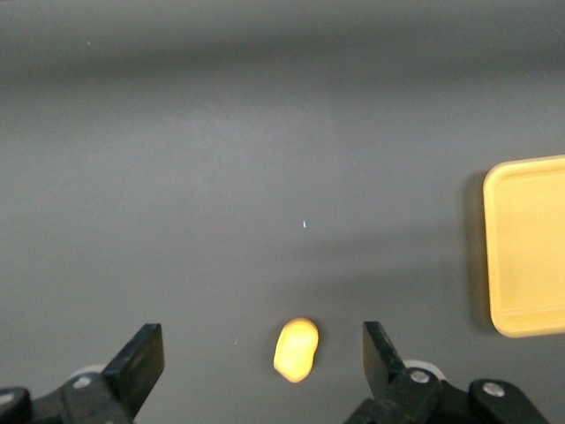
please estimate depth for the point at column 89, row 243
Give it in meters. 0.536m
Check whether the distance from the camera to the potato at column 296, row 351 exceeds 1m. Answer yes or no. no
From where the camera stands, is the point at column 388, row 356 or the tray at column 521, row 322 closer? the point at column 388, row 356
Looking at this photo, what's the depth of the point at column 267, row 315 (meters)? 0.550m
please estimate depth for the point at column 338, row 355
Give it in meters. 0.557m
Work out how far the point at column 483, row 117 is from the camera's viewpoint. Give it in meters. 0.514m
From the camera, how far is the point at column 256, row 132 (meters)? 0.517m
